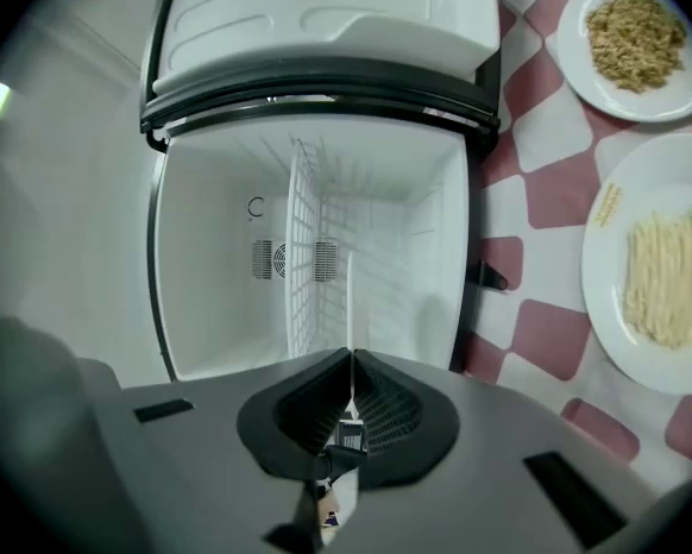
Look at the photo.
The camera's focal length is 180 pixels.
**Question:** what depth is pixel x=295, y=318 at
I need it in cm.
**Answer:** 26 cm

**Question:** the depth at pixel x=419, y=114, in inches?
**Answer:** 6 in

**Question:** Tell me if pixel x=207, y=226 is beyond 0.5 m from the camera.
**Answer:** nope

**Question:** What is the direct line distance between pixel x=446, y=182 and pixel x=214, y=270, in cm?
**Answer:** 43 cm

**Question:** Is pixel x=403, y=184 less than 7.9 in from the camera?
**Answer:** nope

